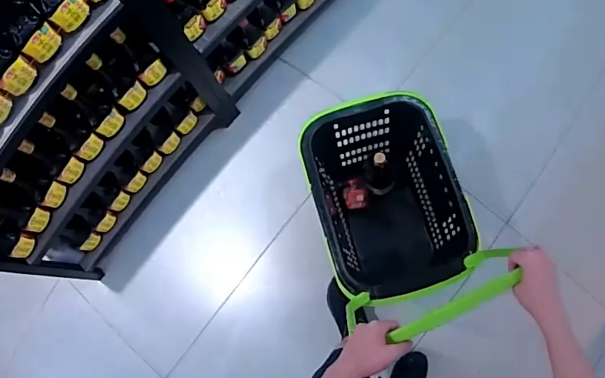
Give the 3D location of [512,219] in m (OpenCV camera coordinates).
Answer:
(0.747, 0.100, 1.562)

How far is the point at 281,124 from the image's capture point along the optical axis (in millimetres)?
1745

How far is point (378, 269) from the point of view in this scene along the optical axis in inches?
57.52

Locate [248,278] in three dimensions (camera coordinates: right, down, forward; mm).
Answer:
(-190, 310, 1622)

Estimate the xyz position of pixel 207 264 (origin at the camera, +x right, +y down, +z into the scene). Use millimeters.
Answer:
(-334, 264, 1624)

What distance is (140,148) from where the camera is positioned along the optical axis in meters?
1.455

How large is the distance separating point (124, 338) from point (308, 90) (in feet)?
3.904

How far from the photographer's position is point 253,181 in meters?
1.684

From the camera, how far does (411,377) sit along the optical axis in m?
1.459

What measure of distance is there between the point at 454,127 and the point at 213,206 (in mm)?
1019

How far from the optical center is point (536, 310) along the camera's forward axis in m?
0.580

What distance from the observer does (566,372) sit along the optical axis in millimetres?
477

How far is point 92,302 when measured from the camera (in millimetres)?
1696

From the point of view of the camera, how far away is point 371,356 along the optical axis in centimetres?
60.7
